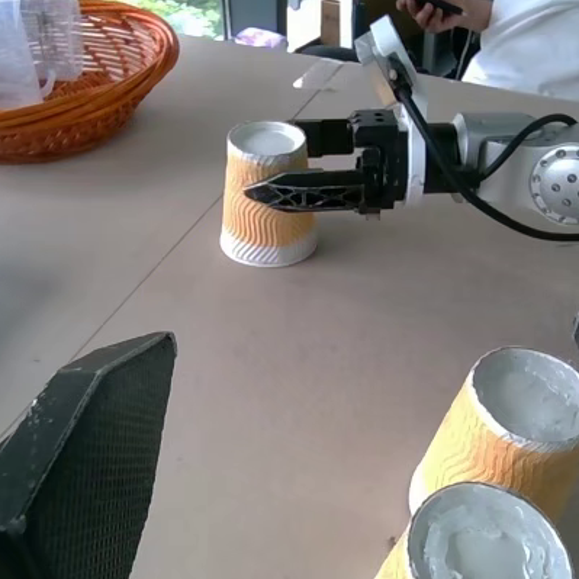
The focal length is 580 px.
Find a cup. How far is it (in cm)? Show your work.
Location: (263, 237)
Opposite edges: (268, 122), (268, 266)
Size in the image = 266 − 122 = 144 px
Real size ≈ 9.4 cm
Distance from the camera = focal length × real size / size in the image = 580 × 9.4 / 144 = 37.9 cm
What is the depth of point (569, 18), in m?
0.849
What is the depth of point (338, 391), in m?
0.327
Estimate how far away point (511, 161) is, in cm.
34.2
